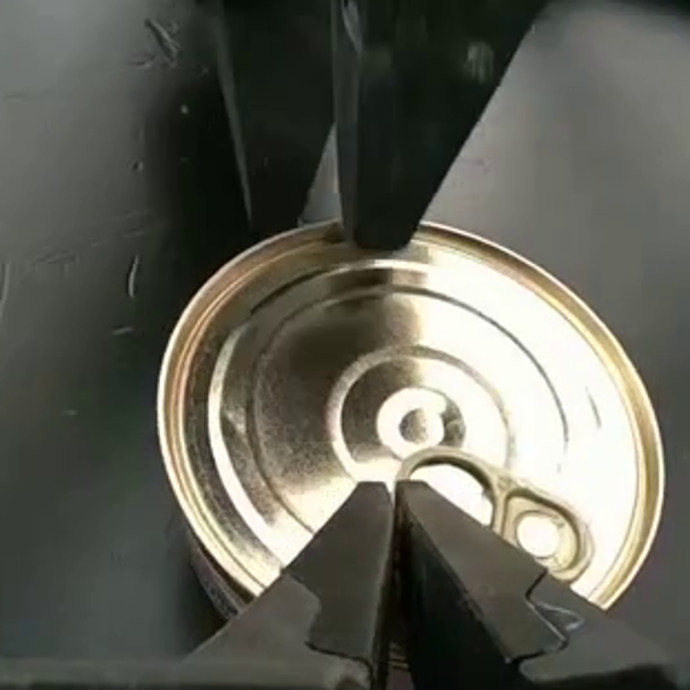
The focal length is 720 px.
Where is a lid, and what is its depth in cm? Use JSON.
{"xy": [369, 367], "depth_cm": 12.4}
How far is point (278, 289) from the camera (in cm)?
12.6
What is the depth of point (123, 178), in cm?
18.2
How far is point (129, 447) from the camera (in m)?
0.144
